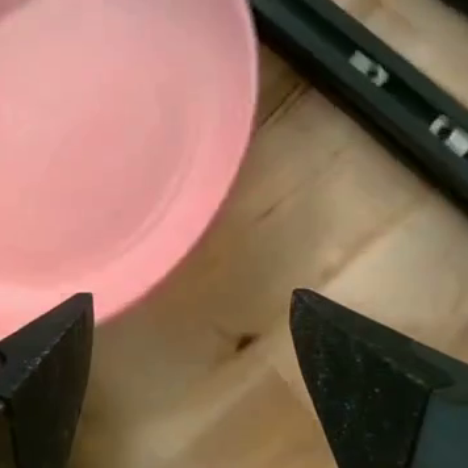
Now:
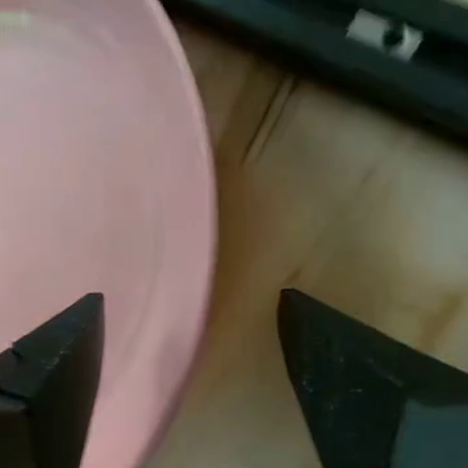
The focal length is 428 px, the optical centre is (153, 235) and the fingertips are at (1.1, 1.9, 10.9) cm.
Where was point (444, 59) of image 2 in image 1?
[398, 93]
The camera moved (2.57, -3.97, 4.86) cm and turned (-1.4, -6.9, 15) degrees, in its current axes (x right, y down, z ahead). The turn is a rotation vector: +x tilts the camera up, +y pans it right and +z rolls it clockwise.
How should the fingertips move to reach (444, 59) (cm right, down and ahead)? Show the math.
Same point in image 1: (398, 93)
Lens distortion: small
Without the rotation = (398, 93) rotated by (1.4, 6.9, -15) degrees = (422, -1)
Parallax in y = -1 − 59 = -60 px
Pixels from centre = -1 − 235 = -236 px
Depth = (focal length × move down − pixels from centre × move ahead) ÷ parallax = (428 × (-3.97) − (-236) × 4.86) ÷ (-60) = (-1699.16 − (-1146.96)) ÷ (-60) = -552.2 ÷ (-60) = 9.2 cm
Right of the camera = (x − centre x) × depth ÷ focal length = (444 − 153) × 9.2 ÷ 428 = 6.3 cm
Down from the camera = (y − centre y) × depth ÷ focal length = (59 − 235) × 9.2 ÷ 428 = -3.8 cm
From the fingertips = (right, down, depth) − fingertips = (6.3, -3.8, 9.2) − (1.1, 1.9, 10.9) = (5.2, -5.7, -1.7) cm
Between the fingers? no
